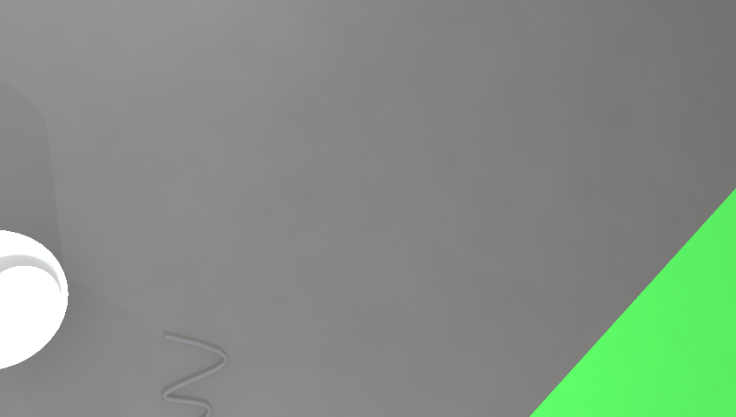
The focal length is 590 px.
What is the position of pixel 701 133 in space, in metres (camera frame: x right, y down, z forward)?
(0.314, -0.071, 0.559)

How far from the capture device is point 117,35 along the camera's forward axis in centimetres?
39.5

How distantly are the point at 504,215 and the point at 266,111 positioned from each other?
0.202m

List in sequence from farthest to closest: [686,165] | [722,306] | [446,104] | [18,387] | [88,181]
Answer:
[722,306] > [686,165] > [446,104] > [88,181] > [18,387]

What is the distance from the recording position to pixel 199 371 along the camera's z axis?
380 millimetres

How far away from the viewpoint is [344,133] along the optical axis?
1.438ft

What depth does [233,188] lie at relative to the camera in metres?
0.405

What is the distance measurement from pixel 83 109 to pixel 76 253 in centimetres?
9.3

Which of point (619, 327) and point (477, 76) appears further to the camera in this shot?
point (619, 327)

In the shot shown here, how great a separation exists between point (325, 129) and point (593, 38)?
27.0cm

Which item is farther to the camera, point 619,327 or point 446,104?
point 619,327

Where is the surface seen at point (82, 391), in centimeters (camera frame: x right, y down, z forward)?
(-17.2, 11.0, 35.7)

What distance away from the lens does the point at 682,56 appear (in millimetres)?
566

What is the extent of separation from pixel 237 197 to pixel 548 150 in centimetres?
26.1

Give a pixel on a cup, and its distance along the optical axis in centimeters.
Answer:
[28,297], 35.1 centimeters

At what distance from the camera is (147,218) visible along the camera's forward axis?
1.260ft

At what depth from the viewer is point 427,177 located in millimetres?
456

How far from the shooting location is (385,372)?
0.422 meters
